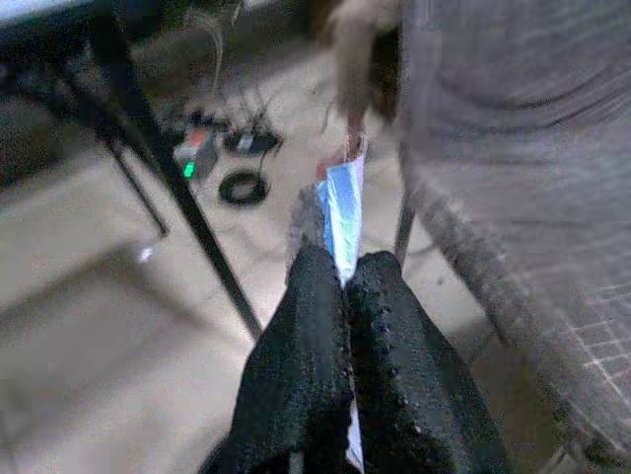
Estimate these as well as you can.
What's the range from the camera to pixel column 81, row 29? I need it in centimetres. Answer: ~33.7 centimetres
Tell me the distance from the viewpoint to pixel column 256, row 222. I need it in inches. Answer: ~44.7 inches
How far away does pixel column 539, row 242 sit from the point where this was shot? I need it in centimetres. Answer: ~42.8 centimetres
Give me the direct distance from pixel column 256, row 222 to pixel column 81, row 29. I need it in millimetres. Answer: ~812 millimetres
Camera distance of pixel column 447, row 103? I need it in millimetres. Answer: ~539 millimetres
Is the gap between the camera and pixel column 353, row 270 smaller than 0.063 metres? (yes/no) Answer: no
